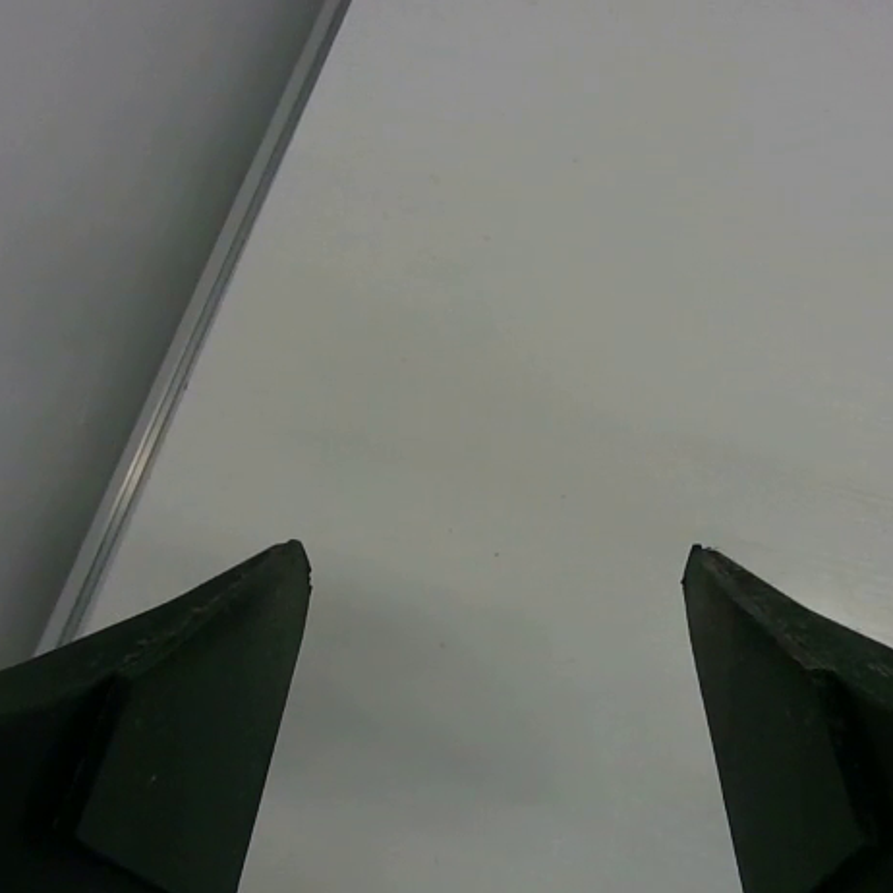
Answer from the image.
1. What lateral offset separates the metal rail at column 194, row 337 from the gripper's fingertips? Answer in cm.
18.0 centimetres to the left
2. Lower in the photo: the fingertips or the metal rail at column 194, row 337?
the fingertips
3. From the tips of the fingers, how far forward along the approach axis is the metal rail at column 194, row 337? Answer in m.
about 0.249 metres
